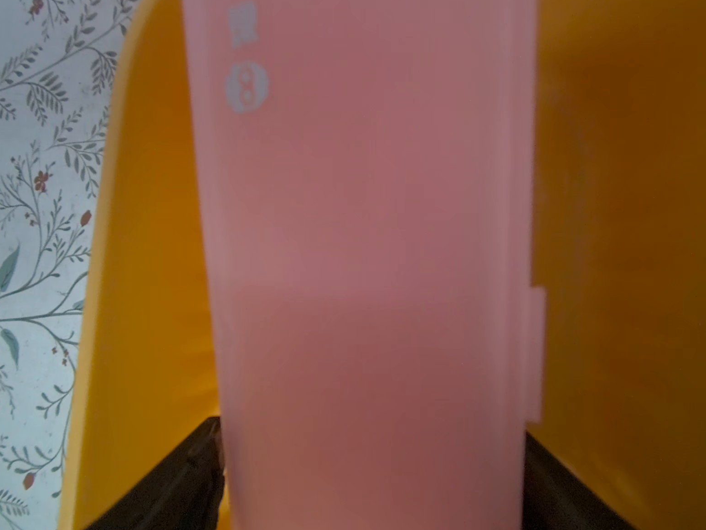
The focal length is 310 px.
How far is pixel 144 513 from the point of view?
2.49 inches

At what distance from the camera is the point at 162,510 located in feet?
0.213

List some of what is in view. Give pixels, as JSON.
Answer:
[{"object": "pink pencil case", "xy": [364, 231]}]

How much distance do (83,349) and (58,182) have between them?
0.576 ft

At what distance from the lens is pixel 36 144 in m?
0.203

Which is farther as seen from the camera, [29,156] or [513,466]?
[29,156]

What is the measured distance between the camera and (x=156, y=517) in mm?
63

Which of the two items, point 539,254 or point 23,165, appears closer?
point 539,254

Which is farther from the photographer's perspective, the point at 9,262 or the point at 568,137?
the point at 9,262

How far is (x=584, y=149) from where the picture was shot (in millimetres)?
110

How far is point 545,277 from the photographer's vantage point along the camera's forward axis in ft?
0.371

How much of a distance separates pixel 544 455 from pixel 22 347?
284 mm

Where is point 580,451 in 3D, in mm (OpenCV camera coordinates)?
(82, 62, 109)

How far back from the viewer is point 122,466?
3.44 inches

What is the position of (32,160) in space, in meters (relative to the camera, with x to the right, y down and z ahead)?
(-0.211, -0.064, 0.203)

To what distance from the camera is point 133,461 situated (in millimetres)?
90

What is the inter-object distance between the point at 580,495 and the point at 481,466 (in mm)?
21

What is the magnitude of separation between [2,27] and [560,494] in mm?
388
